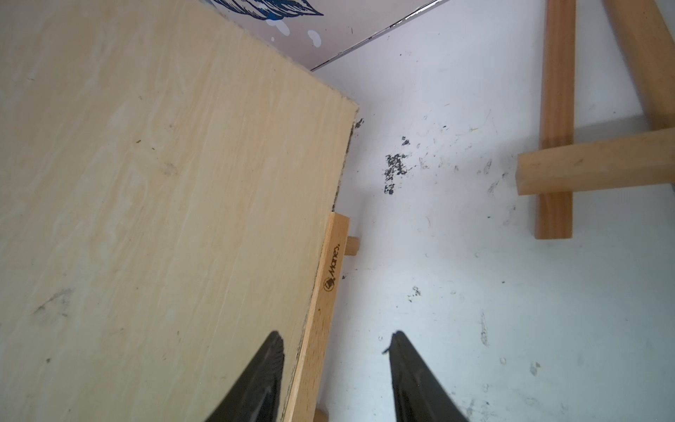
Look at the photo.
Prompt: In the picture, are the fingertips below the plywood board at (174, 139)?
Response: Yes.

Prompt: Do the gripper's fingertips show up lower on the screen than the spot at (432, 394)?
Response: No.

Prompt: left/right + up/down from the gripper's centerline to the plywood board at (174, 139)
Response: It needs 0.111m to the left and 0.055m up.

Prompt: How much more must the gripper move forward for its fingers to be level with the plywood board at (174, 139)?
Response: 0.100m along the approach axis.

